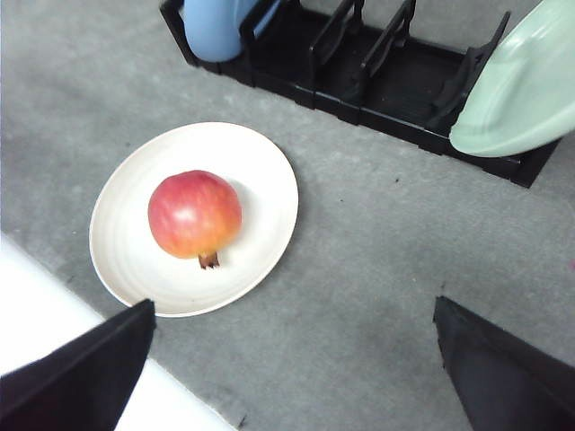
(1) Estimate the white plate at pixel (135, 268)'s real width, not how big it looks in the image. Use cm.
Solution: 19.9
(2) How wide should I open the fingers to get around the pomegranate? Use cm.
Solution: 7.6
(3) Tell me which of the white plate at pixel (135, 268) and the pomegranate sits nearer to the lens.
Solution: pomegranate
